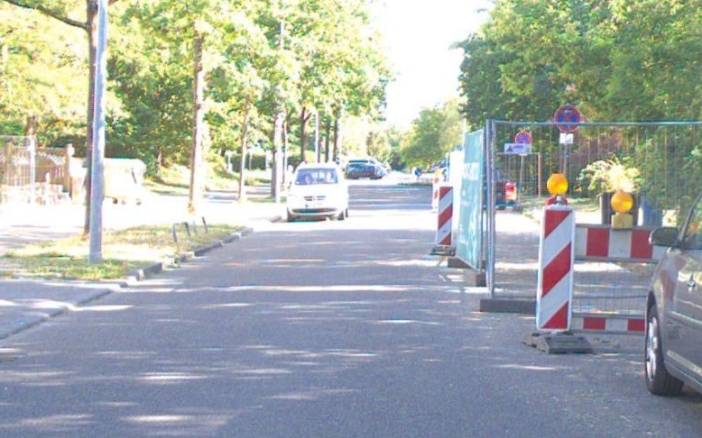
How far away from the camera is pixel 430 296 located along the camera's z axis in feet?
57.4

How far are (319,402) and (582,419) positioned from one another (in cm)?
176

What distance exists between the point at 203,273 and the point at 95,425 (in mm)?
13046

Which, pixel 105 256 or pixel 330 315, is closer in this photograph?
pixel 330 315

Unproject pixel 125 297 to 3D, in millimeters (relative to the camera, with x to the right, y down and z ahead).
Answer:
(-2706, 909, 18213)

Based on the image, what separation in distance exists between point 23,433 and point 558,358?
4.74 metres

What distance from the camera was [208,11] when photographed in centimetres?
3496

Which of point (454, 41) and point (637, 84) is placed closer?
point (637, 84)

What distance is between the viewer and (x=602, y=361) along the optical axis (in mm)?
11644

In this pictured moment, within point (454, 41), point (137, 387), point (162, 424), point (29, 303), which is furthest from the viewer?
point (454, 41)

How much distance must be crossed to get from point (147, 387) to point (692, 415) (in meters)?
3.87

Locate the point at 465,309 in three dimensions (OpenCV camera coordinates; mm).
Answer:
(1235, 943, 15826)

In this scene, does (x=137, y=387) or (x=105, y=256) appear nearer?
(x=137, y=387)

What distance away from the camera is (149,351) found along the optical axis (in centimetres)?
1267

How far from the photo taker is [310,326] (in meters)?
14.4

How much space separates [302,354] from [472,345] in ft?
5.11

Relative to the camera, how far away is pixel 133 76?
74663 millimetres

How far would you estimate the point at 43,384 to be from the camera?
1089 cm

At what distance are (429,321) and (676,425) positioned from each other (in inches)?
237

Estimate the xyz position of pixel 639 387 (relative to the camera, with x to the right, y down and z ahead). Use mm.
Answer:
(2070, 1166, 10377)

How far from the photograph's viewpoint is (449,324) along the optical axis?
46.9ft

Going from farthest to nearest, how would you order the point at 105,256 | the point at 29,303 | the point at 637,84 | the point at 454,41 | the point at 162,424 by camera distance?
the point at 454,41 > the point at 105,256 > the point at 637,84 > the point at 29,303 > the point at 162,424

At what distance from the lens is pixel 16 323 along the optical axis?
1478cm
